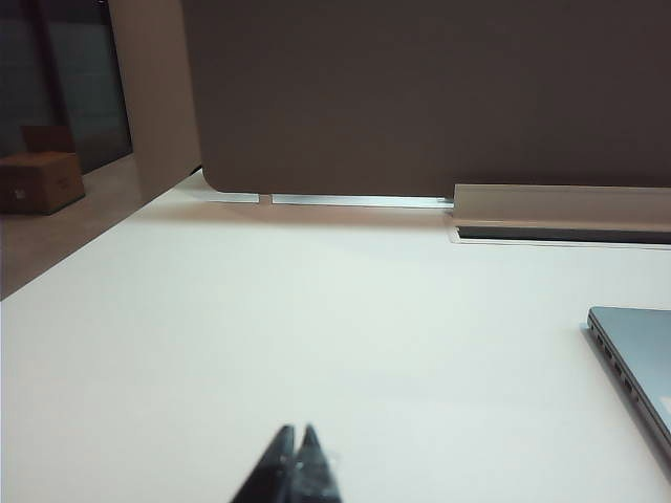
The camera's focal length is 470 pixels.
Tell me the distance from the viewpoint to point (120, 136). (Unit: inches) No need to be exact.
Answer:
157
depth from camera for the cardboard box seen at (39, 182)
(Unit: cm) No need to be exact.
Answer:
267
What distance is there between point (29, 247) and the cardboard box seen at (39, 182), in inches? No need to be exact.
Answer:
23
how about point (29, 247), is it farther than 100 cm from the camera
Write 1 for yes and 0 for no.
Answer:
1
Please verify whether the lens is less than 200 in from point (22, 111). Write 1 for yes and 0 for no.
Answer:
1
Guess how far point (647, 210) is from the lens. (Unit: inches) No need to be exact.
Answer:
28
